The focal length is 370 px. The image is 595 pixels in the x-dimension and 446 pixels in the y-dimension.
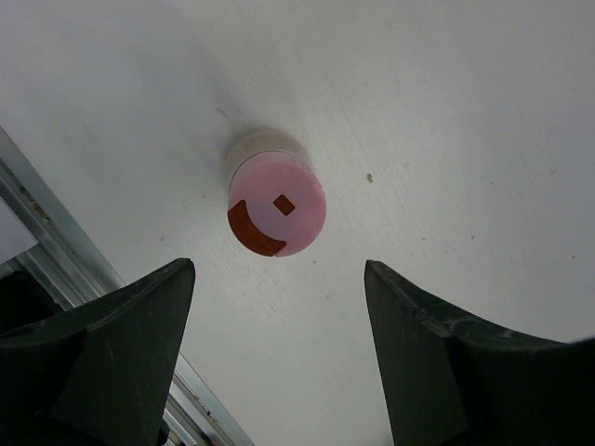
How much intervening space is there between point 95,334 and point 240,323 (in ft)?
0.782

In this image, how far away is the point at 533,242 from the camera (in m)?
0.311

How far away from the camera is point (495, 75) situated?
0.265 metres

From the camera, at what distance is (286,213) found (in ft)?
0.557

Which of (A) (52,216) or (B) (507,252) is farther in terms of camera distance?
(B) (507,252)

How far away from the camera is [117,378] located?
8.7cm

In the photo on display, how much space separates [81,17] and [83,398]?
0.245 metres

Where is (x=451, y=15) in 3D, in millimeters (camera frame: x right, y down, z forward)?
(111, -146, 249)

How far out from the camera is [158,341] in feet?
0.369

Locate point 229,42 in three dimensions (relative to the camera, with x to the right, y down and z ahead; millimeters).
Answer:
(-41, -123, 241)

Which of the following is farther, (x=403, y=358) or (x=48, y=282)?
(x=48, y=282)

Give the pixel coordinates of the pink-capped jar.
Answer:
(277, 205)

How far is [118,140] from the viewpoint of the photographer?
0.253m

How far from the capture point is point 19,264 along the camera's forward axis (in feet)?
0.910

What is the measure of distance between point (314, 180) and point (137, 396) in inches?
4.38

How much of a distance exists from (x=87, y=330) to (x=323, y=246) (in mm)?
229

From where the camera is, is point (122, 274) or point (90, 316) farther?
point (122, 274)

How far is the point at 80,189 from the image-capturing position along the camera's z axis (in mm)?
261
